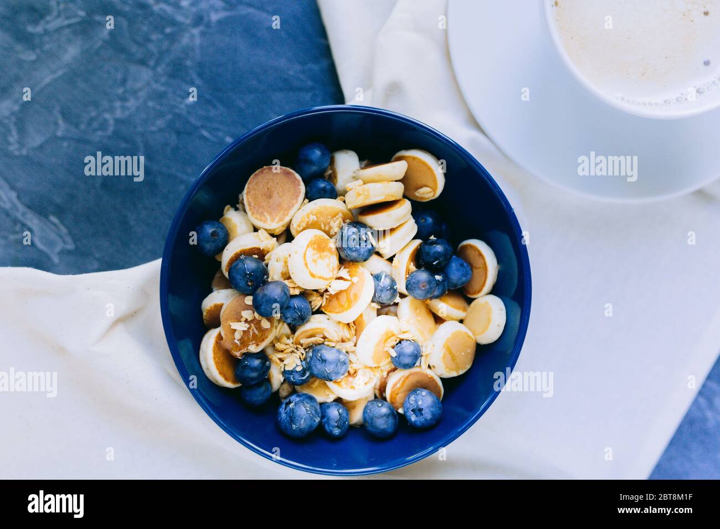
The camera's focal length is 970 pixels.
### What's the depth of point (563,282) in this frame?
~43.0 centimeters

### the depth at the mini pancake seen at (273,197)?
~38.9 centimeters

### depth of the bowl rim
~37.1 centimeters

